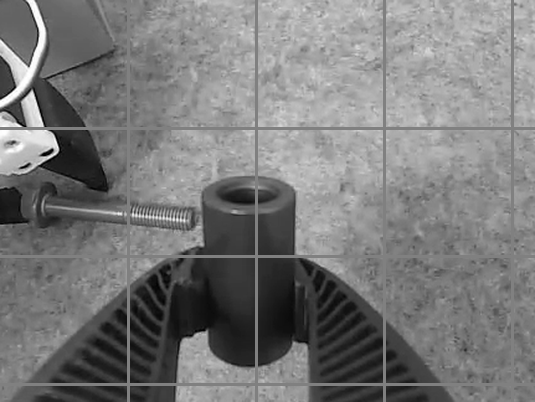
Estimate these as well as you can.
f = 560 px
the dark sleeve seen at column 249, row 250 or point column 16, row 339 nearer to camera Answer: the dark sleeve seen at column 249, row 250
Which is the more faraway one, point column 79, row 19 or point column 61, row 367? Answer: point column 79, row 19
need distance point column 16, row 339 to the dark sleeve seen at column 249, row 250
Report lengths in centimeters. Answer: 16.6 centimeters
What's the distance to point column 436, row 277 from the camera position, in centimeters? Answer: 22.8 centimeters
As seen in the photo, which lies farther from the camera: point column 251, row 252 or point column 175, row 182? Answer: point column 175, row 182
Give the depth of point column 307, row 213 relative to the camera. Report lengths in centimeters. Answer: 24.6 centimeters
